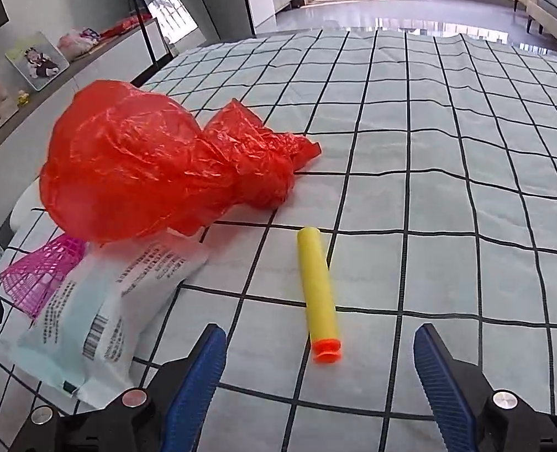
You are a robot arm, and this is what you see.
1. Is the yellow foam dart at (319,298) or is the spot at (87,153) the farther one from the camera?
The yellow foam dart at (319,298).
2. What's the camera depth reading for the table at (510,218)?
0.162 metres.
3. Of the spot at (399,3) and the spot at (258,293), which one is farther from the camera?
The spot at (399,3).
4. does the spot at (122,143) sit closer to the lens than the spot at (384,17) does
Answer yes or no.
Yes.
